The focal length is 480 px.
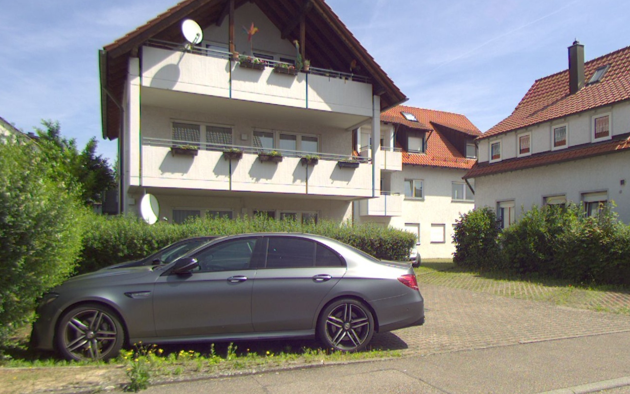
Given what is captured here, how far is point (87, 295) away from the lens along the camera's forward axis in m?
5.58

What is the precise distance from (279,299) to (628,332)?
5.32 meters

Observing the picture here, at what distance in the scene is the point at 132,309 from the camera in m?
5.62

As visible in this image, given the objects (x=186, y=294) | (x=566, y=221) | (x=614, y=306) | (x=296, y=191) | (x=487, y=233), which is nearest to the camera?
(x=186, y=294)

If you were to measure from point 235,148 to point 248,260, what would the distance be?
31.4ft

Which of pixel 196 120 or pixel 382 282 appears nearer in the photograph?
pixel 382 282

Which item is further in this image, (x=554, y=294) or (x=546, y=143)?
(x=546, y=143)

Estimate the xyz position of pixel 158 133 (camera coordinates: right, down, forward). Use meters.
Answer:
(-5.10, -1.96, 16.53)

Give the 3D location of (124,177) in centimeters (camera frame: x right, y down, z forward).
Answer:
(-562, -52, 1491)

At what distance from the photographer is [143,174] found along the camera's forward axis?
46.2 ft

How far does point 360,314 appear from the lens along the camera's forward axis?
5.90 m

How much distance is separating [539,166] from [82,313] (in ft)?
58.9

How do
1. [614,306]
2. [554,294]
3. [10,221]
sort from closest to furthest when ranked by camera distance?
[10,221] < [614,306] < [554,294]

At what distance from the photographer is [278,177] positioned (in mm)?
15574

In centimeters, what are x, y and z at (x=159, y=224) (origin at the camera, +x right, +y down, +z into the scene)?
(-425, 75, 1366)

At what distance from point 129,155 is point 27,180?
861 cm

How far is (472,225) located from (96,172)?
1753 cm

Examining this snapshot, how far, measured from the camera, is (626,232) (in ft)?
42.1

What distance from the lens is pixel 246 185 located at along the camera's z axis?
15.2 meters

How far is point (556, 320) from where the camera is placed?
796cm

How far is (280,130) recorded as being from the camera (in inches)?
721

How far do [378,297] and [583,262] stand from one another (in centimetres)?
1093

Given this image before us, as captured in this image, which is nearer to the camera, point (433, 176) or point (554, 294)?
point (554, 294)
